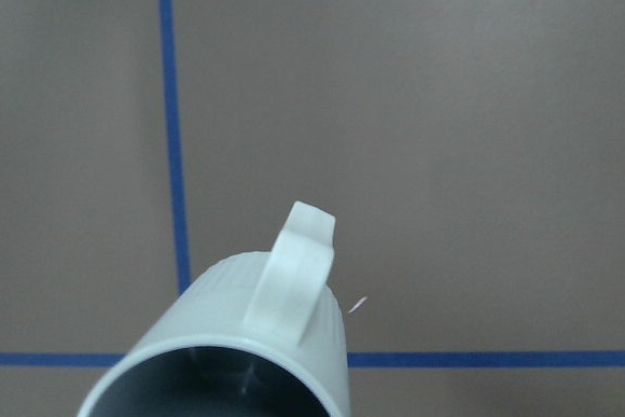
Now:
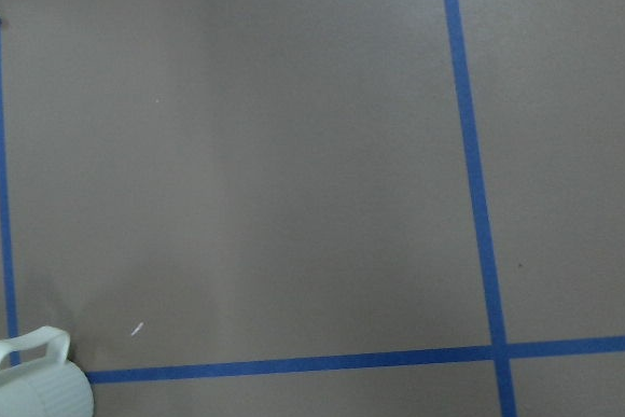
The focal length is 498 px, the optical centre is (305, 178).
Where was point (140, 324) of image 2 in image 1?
[362, 299]
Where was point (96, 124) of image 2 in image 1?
[305, 48]
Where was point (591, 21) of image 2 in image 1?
out of view
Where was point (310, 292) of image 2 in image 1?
[592, 274]
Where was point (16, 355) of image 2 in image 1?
hidden
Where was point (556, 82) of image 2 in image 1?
out of view
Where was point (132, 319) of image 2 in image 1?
[346, 292]
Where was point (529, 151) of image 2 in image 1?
out of view
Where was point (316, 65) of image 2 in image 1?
out of view
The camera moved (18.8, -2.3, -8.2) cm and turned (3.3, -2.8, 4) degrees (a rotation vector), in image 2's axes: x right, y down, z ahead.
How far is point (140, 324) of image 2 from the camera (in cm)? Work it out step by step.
Match in image 1: (362, 299)
Lens distortion: small
Corrected for the turn = (362, 299) rotated by (-3.3, 2.8, -4) degrees = (397, 326)
Disparity in x = 397 - 140 = 257 px
Pixels from centre = 397 - 305 = 92 px
Depth = (focal length * move right - pixels from centre * move ahead) / disparity = (498 * 18.8 - 92 * (-8.2)) / 257 = (9362.4 - (-754.4)) / 257 = 10116.8 / 257 = 39.4 cm
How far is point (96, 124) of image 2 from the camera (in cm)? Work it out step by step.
Match in image 1: (305, 48)
Lens distortion: small
Corrected for the turn = (305, 48) rotated by (-3.3, 2.8, -4) degrees = (321, 78)
Disparity in x = 321 - 96 = 225 px
Pixels from centre = 321 - 305 = 16 px
Depth = (focal length * move right - pixels from centre * move ahead) / disparity = (498 * 18.8 - 16 * (-8.2)) / 225 = (9362.4 - (-131.2)) / 225 = 9493.6 / 225 = 42.2 cm
